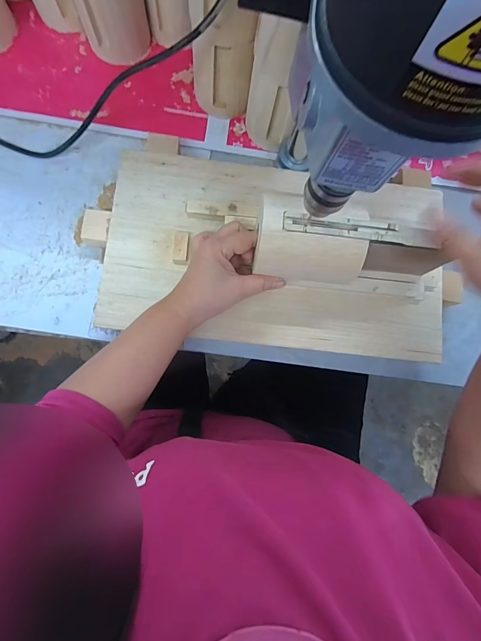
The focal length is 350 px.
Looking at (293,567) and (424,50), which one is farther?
(293,567)

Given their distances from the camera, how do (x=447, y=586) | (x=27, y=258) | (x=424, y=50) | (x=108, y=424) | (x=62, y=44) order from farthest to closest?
1. (x=62, y=44)
2. (x=27, y=258)
3. (x=108, y=424)
4. (x=447, y=586)
5. (x=424, y=50)

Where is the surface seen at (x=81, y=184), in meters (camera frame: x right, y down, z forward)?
(-0.196, -0.169, 0.423)

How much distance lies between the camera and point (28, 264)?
15.75 inches

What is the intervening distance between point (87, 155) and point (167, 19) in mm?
197

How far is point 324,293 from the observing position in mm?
393

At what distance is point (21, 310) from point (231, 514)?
337 millimetres

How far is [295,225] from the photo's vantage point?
312 millimetres

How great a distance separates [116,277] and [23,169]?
0.194 m

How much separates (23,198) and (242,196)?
10.38 inches

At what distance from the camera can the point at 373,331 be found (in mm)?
389

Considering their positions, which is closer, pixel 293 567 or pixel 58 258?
pixel 293 567

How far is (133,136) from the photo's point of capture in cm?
44.1

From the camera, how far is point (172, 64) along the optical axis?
0.453 meters

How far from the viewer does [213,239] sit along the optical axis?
0.327 meters

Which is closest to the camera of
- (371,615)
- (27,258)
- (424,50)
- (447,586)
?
(424,50)

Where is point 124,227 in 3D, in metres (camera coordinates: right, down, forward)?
(-0.131, -0.105, 0.387)

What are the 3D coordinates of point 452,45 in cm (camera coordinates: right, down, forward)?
(6.2, -8.1, 10.2)

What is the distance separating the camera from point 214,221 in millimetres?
394

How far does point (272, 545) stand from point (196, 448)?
91mm

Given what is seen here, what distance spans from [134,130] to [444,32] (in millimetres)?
425

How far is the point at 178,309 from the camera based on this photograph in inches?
12.37

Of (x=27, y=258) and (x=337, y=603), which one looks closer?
(x=337, y=603)
